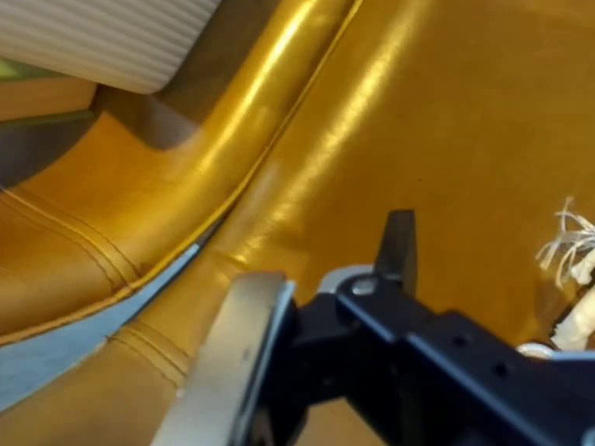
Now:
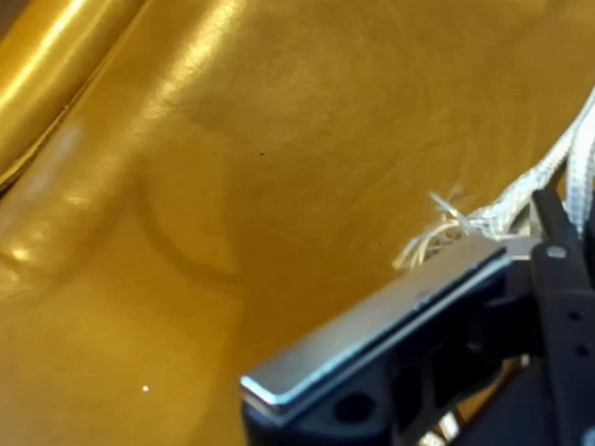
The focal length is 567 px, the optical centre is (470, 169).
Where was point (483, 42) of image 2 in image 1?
[588, 85]
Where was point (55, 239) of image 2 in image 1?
[268, 247]
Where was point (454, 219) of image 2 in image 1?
[572, 228]
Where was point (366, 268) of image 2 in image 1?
[504, 267]
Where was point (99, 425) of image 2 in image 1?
hidden
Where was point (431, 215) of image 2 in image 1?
[555, 225]
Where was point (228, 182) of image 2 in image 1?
[393, 202]
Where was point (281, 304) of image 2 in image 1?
[440, 296]
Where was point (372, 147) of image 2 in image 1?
[503, 172]
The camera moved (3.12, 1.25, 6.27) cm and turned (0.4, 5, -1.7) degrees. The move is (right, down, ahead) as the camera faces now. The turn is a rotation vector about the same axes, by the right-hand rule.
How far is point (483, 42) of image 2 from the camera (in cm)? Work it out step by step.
Same point in image 1: (588, 85)
Lens distortion: small
Without the rotation = (588, 85) rotated by (-0.4, -5, 1.7) degrees = (539, 93)
Parallax in x = 539 - 483 = 56 px
Pixels from centre = 539 - 470 = 69 px
Depth = (focal length · move right - pixels from centre · move ahead) / parallax = (567 · 3.12 - 69 · 6.27) / 56 = (1769.04 - 432.63) / 56 = 1336.41 / 56 = 23.9 cm
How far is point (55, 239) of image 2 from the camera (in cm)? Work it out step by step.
Same point in image 1: (268, 247)
Lens distortion: small
Without the rotation = (268, 247) rotated by (-0.4, -5, 1.7) degrees = (208, 247)
Parallax in x = 208 - 55 = 153 px
Pixels from centre = 208 - 470 = -262 px
Depth = (focal length · move right - pixels from centre · move ahead) / parallax = (567 · 3.12 - (-262) · 6.27) / 153 = (1769.04 - (-1642.74)) / 153 = 3411.78 / 153 = 22.3 cm
